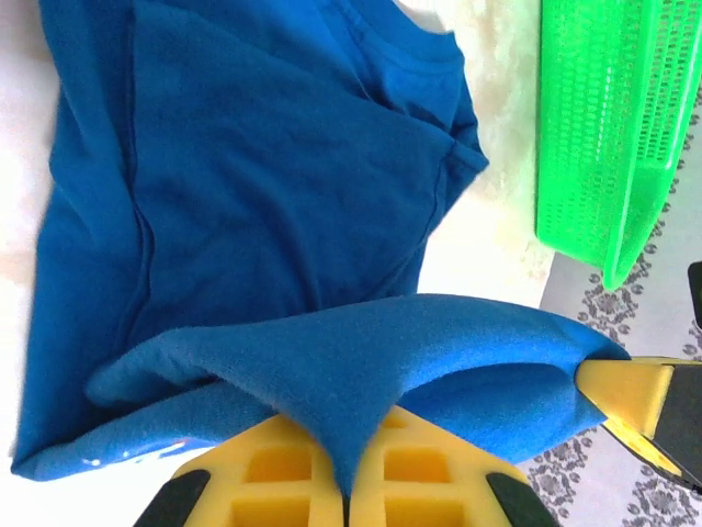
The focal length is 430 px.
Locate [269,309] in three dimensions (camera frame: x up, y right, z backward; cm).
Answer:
(-2.2, -4.0, -23.1)

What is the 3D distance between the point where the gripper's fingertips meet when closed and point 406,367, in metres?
0.018

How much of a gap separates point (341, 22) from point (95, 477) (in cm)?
25.3

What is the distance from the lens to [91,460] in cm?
15.6

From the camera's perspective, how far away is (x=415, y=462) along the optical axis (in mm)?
73

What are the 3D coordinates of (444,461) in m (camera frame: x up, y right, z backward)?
(-0.031, 0.016, -0.068)

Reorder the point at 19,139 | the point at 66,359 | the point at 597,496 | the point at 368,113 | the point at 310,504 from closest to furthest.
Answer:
the point at 310,504, the point at 19,139, the point at 66,359, the point at 368,113, the point at 597,496

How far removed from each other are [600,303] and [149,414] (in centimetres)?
66.6

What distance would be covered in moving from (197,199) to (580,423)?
0.688 ft

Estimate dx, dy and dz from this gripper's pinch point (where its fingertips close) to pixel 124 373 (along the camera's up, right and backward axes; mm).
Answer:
(-6, -84, -68)

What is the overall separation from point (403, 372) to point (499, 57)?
0.349m

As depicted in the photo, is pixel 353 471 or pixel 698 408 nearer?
pixel 353 471

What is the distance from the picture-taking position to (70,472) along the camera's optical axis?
16.4 centimetres

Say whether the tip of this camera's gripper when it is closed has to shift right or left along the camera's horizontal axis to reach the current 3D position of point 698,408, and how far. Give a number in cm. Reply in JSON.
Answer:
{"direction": "right", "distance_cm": 16.0}

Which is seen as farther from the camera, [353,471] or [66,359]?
[66,359]

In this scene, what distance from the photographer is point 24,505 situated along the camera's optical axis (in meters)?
0.176

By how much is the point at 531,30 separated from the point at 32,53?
392mm

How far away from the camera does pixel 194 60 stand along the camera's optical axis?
6.88 inches

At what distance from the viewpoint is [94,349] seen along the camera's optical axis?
0.572 feet

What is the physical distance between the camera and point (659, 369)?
19.8 centimetres

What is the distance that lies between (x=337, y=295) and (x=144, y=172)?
0.131m

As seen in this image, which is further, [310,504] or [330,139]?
[330,139]

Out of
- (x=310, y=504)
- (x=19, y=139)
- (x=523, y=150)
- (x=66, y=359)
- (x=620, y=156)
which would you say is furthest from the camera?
(x=523, y=150)

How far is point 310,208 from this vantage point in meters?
0.240

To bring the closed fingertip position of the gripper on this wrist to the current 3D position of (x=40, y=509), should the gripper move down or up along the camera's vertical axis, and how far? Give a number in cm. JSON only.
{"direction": "down", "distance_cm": 6.9}

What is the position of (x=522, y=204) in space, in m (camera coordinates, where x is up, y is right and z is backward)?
(0.069, 0.197, -0.473)

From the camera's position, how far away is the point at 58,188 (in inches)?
6.04
